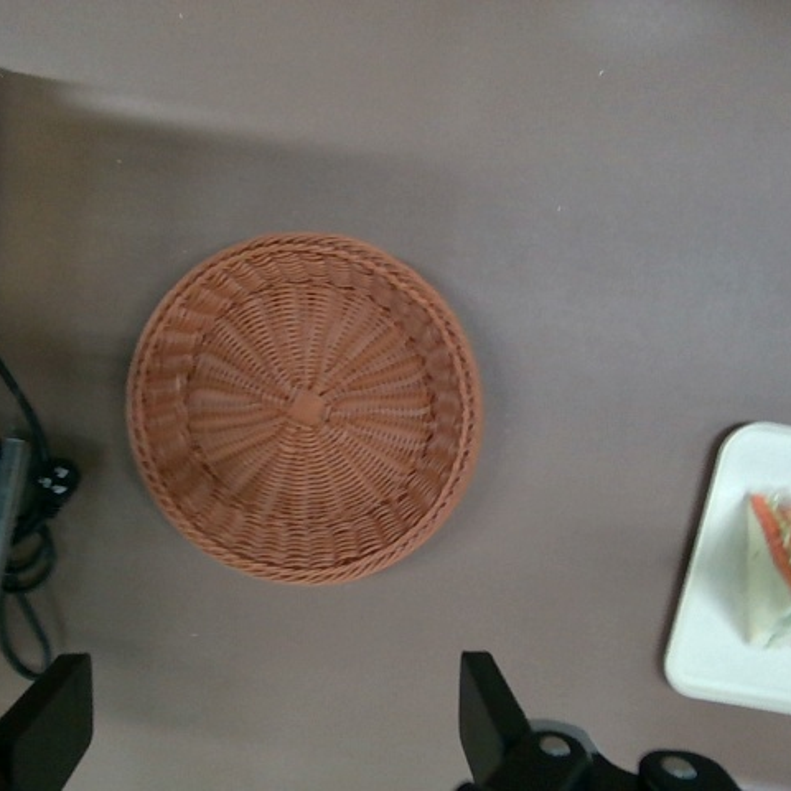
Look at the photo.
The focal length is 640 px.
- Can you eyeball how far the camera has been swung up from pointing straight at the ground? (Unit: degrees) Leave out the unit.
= 8
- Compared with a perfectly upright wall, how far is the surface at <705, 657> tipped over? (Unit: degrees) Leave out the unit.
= 89
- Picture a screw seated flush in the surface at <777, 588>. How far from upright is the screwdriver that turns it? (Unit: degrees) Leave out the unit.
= 82
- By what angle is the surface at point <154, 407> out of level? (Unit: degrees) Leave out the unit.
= 61
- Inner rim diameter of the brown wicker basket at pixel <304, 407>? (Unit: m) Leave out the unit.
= 0.272
